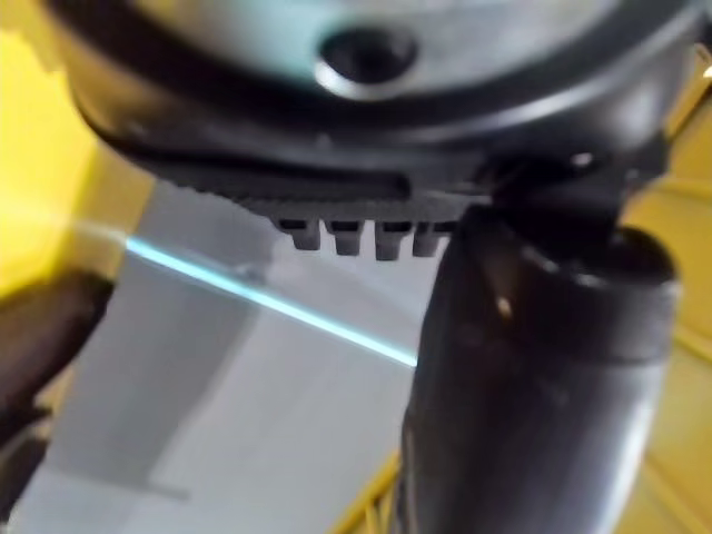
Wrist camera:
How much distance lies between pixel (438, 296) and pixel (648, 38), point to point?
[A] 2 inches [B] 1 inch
[A]
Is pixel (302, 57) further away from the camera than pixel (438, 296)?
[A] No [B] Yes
[A]
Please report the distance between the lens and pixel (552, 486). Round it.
2 inches
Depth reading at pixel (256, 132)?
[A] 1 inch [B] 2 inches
[B]
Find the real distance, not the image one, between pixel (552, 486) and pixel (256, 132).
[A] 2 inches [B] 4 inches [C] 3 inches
[C]
